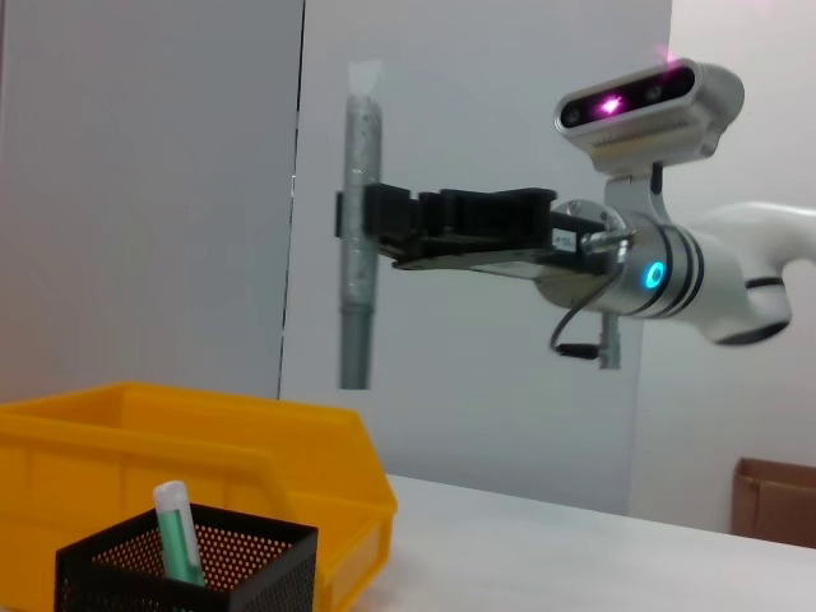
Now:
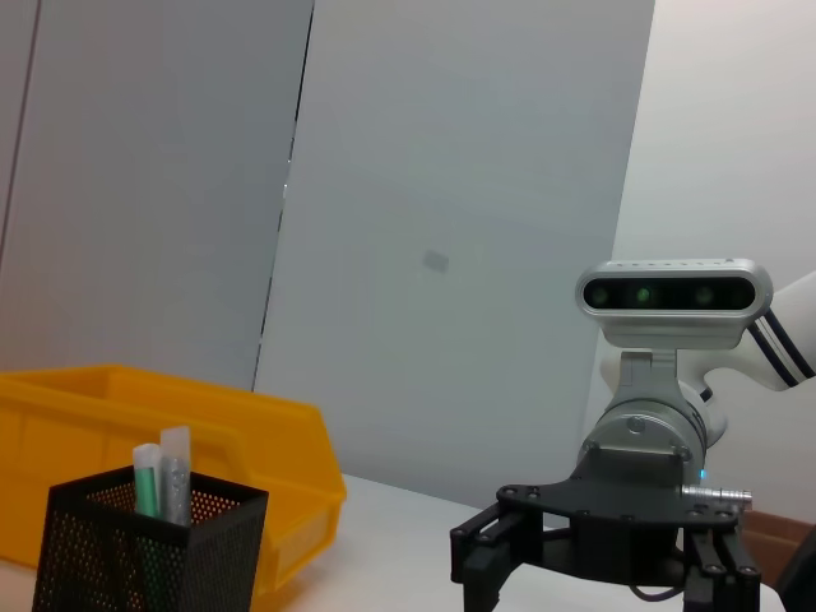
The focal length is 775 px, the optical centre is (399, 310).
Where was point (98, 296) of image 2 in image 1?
[103, 308]
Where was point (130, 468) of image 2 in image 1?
[152, 512]
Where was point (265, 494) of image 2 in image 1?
[314, 530]
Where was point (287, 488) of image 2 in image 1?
[331, 505]
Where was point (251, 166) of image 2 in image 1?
[255, 152]
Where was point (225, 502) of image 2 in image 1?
[267, 544]
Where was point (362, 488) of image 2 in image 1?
[407, 488]
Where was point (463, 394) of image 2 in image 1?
[505, 377]
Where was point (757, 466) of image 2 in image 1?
[800, 417]
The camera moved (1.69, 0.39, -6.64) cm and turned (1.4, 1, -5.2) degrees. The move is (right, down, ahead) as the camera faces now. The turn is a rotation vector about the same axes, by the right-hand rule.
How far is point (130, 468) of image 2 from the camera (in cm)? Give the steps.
In image 1: (152, 512)
Lens distortion: small
Corrected for the turn = (152, 512) rotated by (-1.4, -1, 5.2) degrees = (117, 509)
Shift in y = 509 − 468 = 41 px
Pixels from centre = 509 − 310 = 199 px
Depth = (focal length × move down − pixels from centre × move ahead) / shift = (775 × 0.39 − 199 × (-6.64)) / 41 = (302.25 − (-1321.36)) / 41 = 1623.61 / 41 = 39.6 cm
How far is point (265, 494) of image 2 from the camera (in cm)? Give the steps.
In image 1: (314, 530)
Lens distortion: small
Corrected for the turn = (314, 530) rotated by (-1.4, -1, 5.2) degrees = (279, 542)
Shift in y = 542 − 494 = 48 px
Pixels from centre = 542 − 310 = 232 px
Depth = (focal length × move down − pixels from centre × move ahead) / shift = (775 × 0.39 − 232 × (-6.64)) / 48 = (302.25 − (-1540.48)) / 48 = 1842.73 / 48 = 38.4 cm
